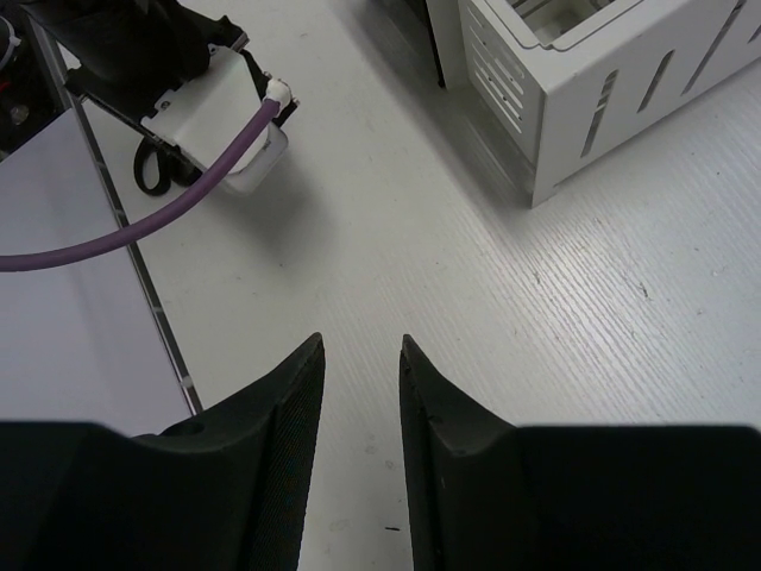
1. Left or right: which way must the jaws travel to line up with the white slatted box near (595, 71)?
right
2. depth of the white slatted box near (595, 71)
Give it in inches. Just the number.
7.1
